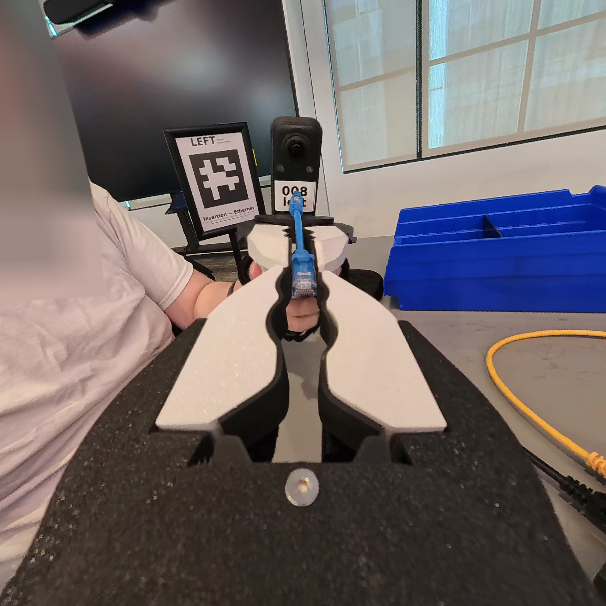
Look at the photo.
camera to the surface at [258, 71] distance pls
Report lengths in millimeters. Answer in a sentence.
Its depth is about 1396mm.

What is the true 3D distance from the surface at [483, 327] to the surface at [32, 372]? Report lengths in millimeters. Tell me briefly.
Around 484mm.

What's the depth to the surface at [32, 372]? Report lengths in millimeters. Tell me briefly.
Approximately 270mm.

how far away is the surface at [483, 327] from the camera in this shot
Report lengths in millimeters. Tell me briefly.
Approximately 336mm.

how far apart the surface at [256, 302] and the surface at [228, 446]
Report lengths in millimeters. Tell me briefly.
Somewhere around 53mm.

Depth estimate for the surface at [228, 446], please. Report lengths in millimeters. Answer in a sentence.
The depth is 58mm.

